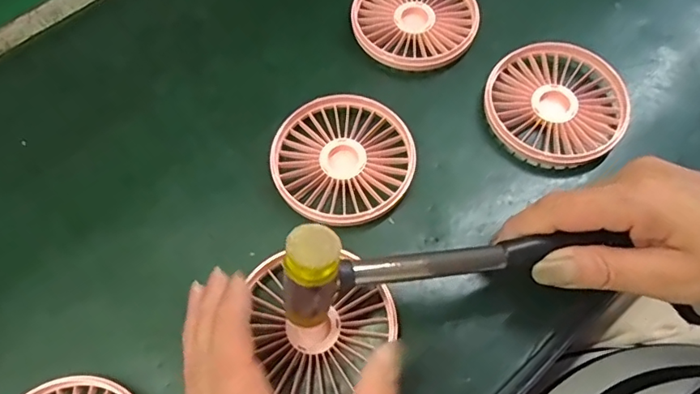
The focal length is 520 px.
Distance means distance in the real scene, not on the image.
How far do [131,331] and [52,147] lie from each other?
0.14 meters

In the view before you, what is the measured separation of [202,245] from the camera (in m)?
0.32

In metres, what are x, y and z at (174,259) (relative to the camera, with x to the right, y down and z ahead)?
(-0.106, 0.037, 0.317)

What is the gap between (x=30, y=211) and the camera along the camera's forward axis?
332mm

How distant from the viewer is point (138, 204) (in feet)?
1.09

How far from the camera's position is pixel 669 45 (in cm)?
36.2

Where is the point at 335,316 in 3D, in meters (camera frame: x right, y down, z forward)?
(-0.008, 0.066, 0.288)

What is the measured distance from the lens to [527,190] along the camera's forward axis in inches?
12.83

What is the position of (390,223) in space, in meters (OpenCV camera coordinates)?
(0.024, 0.016, 0.319)

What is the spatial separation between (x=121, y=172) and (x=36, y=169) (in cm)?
5.7

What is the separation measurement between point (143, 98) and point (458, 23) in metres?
0.23

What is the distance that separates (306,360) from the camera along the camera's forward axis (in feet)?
0.92

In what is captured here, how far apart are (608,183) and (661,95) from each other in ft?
0.46

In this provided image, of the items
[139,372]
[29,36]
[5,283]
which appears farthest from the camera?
[29,36]

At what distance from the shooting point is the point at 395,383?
233 millimetres

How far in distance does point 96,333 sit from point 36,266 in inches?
2.46

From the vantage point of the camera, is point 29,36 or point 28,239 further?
point 29,36

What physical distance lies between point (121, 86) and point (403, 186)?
0.700ft

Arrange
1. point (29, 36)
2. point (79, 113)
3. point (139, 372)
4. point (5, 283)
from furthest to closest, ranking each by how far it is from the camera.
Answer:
point (29, 36)
point (79, 113)
point (5, 283)
point (139, 372)

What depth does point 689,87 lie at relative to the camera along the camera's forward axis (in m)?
0.35

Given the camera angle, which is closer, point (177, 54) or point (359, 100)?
point (359, 100)

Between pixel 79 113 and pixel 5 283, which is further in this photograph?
pixel 79 113

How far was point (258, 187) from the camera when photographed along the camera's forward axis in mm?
333
